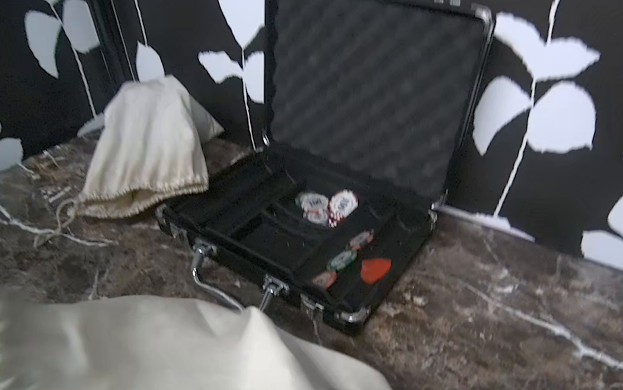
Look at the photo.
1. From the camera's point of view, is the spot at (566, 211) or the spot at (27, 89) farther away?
The spot at (27, 89)
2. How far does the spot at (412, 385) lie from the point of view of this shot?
34.4 cm
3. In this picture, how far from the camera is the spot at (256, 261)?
44.0 cm
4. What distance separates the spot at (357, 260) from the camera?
45.8 cm
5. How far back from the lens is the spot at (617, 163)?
45.7 cm
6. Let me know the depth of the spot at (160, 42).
76.6 cm
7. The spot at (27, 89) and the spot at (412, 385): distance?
73.9 cm
